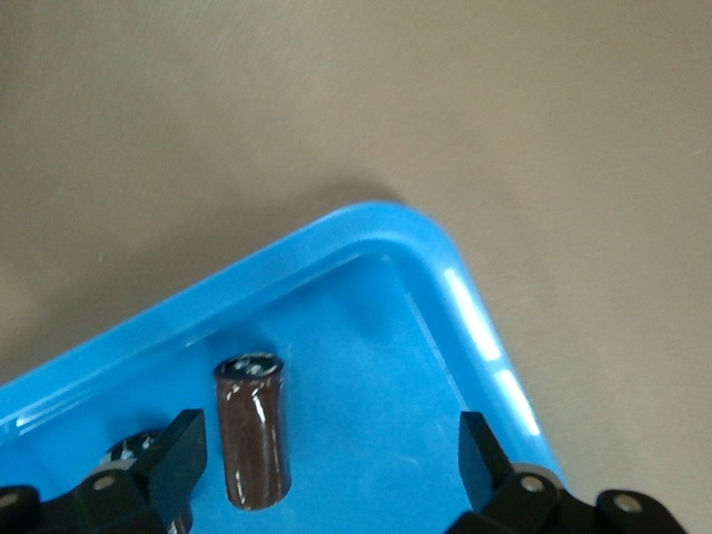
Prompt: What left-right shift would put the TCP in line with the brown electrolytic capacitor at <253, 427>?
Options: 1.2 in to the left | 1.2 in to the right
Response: 1.2 in to the left

